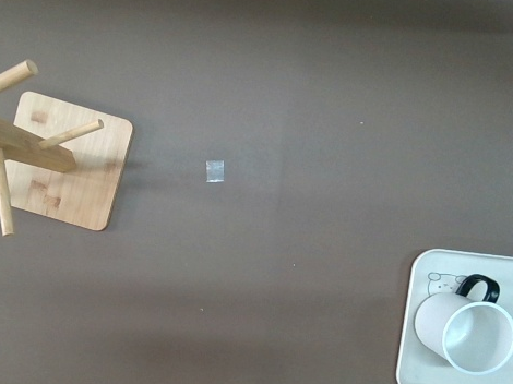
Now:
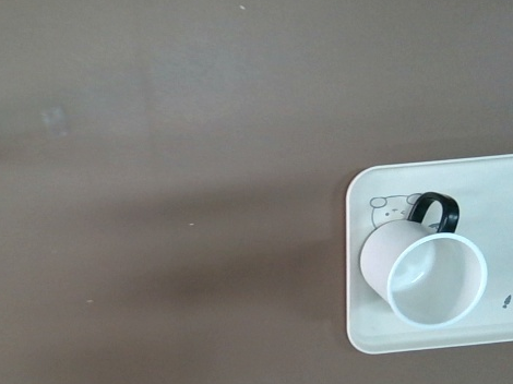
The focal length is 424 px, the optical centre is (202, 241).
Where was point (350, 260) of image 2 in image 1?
[408, 316]
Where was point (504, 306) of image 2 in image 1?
out of view
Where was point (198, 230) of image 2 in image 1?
[297, 270]
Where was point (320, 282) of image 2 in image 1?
[381, 329]
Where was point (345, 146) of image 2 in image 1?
[416, 230]
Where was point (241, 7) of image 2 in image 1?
[361, 122]
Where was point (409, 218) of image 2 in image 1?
[457, 292]
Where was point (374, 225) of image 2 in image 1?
[429, 293]
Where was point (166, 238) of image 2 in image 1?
[273, 271]
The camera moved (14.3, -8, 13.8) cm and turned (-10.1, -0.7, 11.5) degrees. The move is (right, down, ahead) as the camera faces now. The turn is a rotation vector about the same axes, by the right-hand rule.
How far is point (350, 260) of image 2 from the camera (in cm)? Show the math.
Match in image 1: (408, 316)
Lens distortion: small
Corrected for the turn = (408, 316) rotated by (10.1, 0.7, -11.5) degrees = (416, 198)
Parallax in x = 416 − 350 = 66 px
Pixels from centre = 416 − 202 = 214 px
Depth = (focal length × move right − pixels from centre × move ahead) / parallax = (424 × 14.3 − 214 × 13.8) / 66 = (6063.2 − 2953.2) / 66 = 3110 / 66 = 47.1 cm
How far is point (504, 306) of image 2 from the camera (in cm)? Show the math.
Match in image 1: out of view, so can't triangulate
Estimated depth ≈ 49.2 cm
